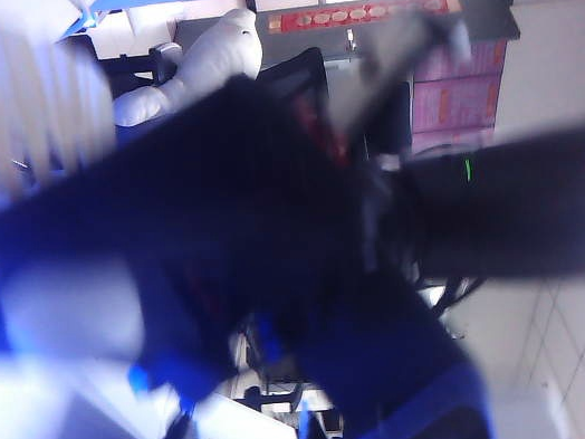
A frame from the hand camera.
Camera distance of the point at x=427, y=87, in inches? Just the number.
100.5
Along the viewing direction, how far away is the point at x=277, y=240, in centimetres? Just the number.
12.4
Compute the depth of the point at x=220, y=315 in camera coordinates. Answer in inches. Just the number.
5.7
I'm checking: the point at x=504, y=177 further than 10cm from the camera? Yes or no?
Yes.
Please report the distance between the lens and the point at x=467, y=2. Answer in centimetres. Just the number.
231.8
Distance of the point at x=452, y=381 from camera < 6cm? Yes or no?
No.
